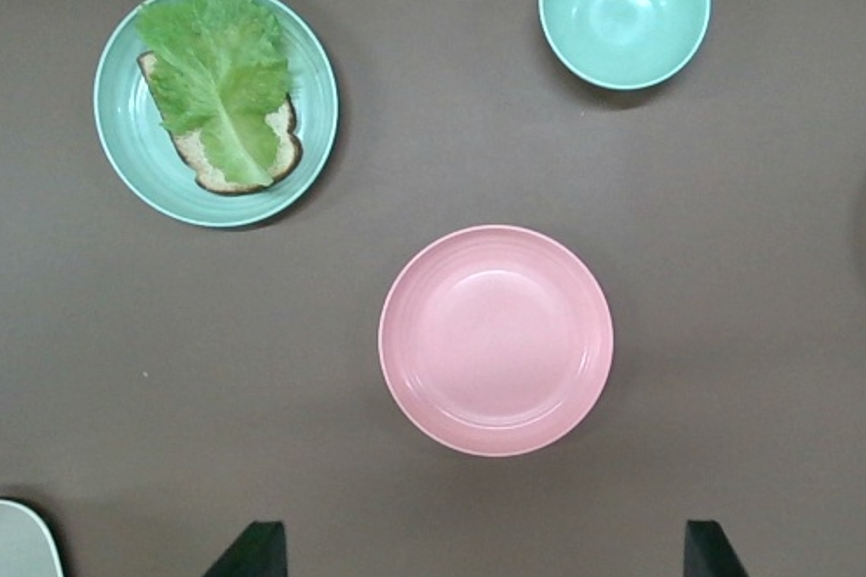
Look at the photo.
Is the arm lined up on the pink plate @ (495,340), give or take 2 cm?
no
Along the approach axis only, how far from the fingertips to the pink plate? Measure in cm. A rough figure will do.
42 cm
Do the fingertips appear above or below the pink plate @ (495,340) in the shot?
below
